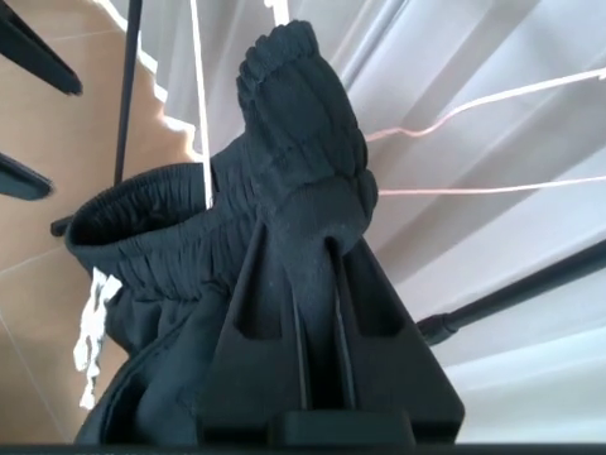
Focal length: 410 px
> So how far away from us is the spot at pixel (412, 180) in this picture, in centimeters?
95 cm.
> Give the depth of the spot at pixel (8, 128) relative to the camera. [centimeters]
127 cm.
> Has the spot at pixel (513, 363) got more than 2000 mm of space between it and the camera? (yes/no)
No.
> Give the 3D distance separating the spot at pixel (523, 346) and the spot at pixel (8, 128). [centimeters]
162 cm.
